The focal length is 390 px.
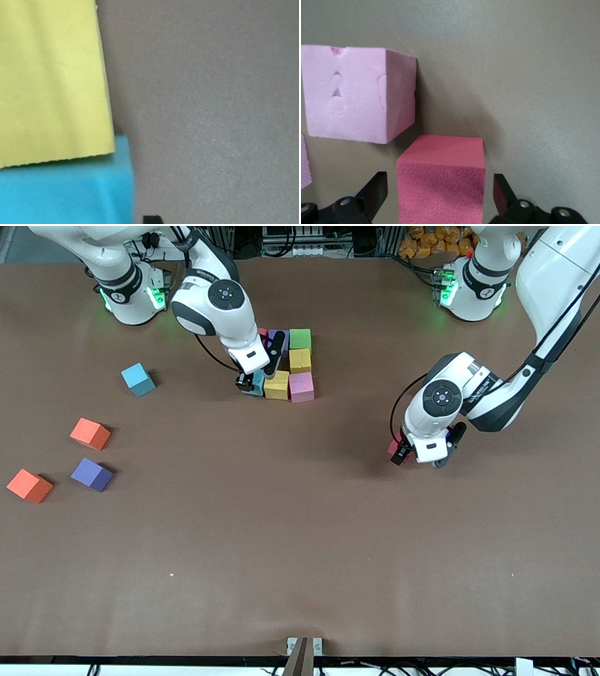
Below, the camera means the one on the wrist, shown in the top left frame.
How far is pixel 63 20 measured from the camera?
0.133m

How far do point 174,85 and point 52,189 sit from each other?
0.086 m

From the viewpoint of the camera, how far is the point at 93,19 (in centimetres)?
13.4

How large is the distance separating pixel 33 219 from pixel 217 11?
0.429ft

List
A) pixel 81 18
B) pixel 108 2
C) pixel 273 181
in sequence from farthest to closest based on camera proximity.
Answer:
pixel 273 181 > pixel 108 2 > pixel 81 18

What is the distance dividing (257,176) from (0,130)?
0.450 feet

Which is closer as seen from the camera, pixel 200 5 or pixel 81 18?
pixel 81 18

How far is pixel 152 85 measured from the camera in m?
0.199

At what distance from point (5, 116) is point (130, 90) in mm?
76

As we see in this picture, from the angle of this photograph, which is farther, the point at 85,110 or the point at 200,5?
the point at 200,5

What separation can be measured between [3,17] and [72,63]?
3.0 cm

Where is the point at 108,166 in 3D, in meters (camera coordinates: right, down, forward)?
(-0.016, 0.021, 0.147)

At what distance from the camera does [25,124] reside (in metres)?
0.137

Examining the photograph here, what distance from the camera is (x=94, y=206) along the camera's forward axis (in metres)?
0.147

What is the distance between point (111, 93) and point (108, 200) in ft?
0.215

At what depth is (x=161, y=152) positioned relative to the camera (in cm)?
20.6

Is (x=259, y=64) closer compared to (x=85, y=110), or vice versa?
(x=85, y=110)

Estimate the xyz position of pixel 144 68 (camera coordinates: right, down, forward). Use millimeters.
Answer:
(-3, -22, 197)

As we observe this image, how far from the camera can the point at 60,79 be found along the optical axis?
13.6 cm

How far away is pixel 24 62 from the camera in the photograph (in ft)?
0.438

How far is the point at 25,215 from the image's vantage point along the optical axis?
145 millimetres

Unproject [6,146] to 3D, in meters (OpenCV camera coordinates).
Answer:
(-0.053, 0.013, 0.138)

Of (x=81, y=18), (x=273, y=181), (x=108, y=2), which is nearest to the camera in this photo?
(x=81, y=18)
